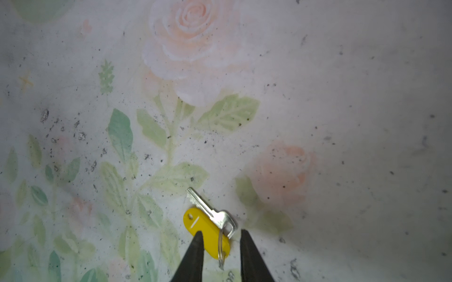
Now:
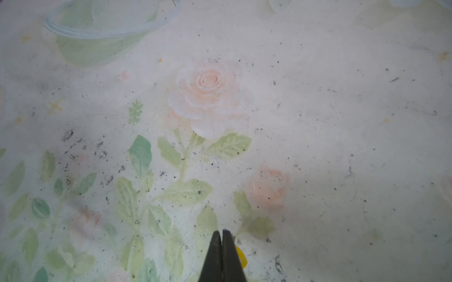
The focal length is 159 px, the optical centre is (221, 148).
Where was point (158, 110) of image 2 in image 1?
[132, 72]
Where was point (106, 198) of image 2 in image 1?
[94, 186]
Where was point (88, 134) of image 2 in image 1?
[63, 112]
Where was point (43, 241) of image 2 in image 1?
[48, 227]
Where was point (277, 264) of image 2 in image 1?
[293, 268]
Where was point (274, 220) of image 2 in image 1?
[291, 216]
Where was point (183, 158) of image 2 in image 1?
[169, 136]
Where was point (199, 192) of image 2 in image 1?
[192, 179]
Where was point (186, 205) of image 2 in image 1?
[178, 194]
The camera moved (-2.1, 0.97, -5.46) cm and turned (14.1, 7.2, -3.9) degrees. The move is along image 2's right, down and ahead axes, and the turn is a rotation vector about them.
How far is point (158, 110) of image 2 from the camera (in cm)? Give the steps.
Same point in image 1: (132, 72)
Lens distortion: small
Without the rotation = (132, 72) rotated by (-14.1, -7.2, 3.9) degrees = (117, 106)
Disparity in x = 117 - 158 = -41 px
Pixels from centre = 117 - 221 = -104 px
Depth = (focal length × move right - pixels from centre × move ahead) / disparity = (159 × (-2.1) - (-104) × (-5.46)) / (-41) = (-333.9 - 567.84) / (-41) = -901.74 / (-41) = 22.0 cm
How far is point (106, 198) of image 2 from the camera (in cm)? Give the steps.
Same point in image 1: (94, 186)
Lens distortion: small
Without the rotation = (94, 186) rotated by (-14.1, -7.2, 3.9) degrees = (38, 227)
Disparity in x = 38 - 106 = -68 px
Pixels from centre = 38 - 221 = -183 px
Depth = (focal length × move right - pixels from centre × move ahead) / disparity = (159 × (-2.1) - (-183) × (-5.46)) / (-68) = (-333.9 - 999.18) / (-68) = -1333.08 / (-68) = 19.6 cm
